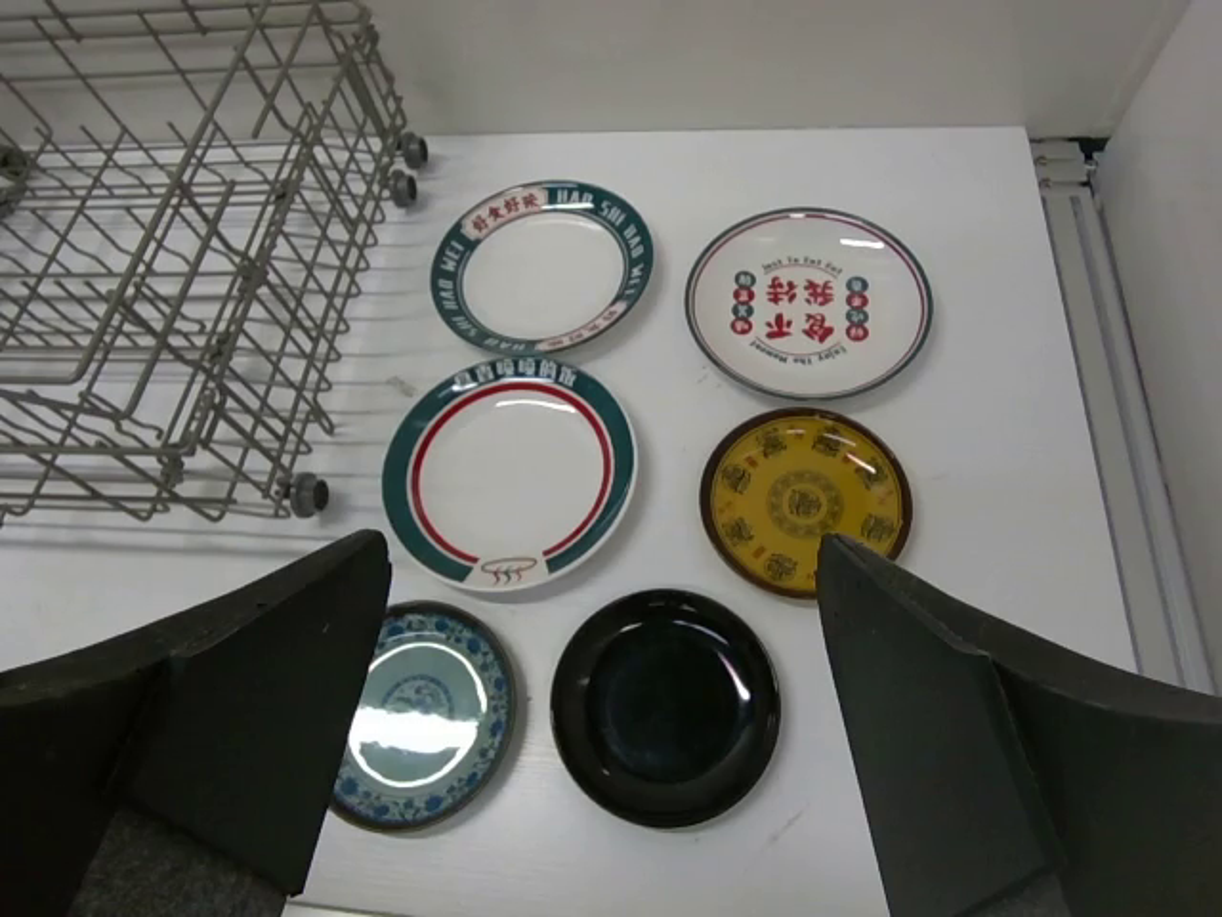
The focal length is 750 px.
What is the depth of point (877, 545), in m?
0.53
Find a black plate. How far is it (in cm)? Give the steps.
Position in the image: (663, 688)
Edges: (666, 591), (666, 826)
Size in pixels = 826 − 591 = 235 px
True size ≈ 14.8 cm
Depth = focal length × true size ÷ size in pixels = 750 × 14.8 ÷ 235 = 47.2 cm
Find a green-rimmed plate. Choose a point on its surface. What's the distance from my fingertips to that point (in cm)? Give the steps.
Where the fingertips would meet: pixel (597, 549), depth ≈ 14.9 cm
Green-rimmed plate: pixel (510, 463), depth ≈ 59.1 cm
Ahead = object depth − fingertip depth = 59.1 − 14.9 = 44.2 cm
Right of the fingertips ≈ -8.6 cm
Down from the fingertips ≈ -1.1 cm
Distance = √(ahead² + right² + down²) = √(44.2² + (-8.6)² + (-1.1)²) = 45.0 cm
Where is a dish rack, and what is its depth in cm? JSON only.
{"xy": [210, 316], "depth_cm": 68.4}
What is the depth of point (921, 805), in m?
0.10
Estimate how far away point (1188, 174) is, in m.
0.57
